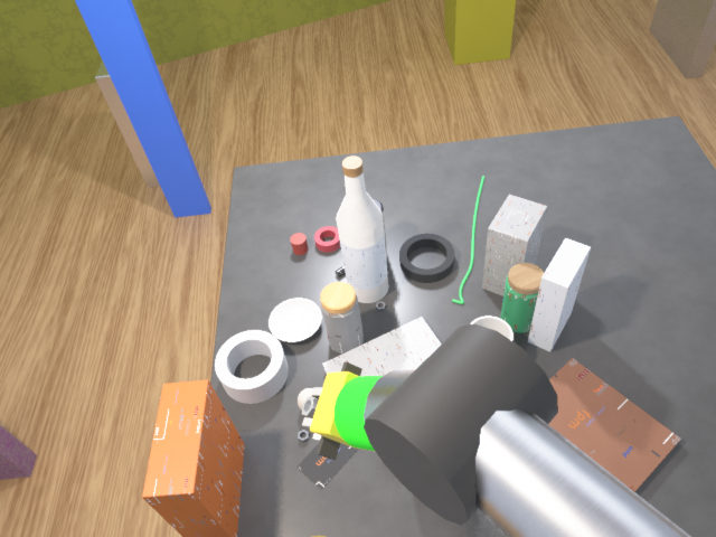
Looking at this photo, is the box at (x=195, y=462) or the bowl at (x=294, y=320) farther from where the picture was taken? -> bowl
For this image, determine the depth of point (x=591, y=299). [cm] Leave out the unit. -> 107
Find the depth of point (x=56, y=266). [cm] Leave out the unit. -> 243
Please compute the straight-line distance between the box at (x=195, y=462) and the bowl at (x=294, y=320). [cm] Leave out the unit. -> 40
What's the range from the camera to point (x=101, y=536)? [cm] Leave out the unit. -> 172
